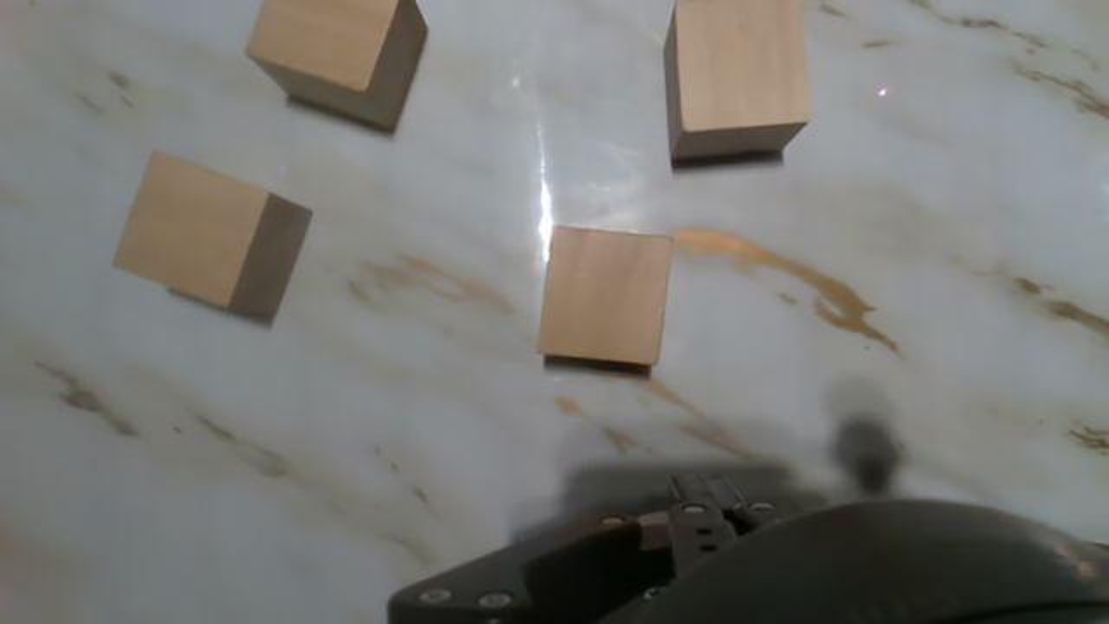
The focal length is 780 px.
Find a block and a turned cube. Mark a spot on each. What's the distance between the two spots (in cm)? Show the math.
Block: pixel (607, 266), depth ≈ 29.9 cm
Turned cube: pixel (214, 233), depth ≈ 30.4 cm
Difference in the image plane ≈ 15.3 cm
Depth difference = 30.4 − 29.9 = 0.5 cm
Straight-line distance = √(difference in the image plane² + depth difference²) = √(15.3² + 0.5²) = 15.3 cm
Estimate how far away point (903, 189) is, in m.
0.346
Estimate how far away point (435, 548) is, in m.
0.346
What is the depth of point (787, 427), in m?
0.344
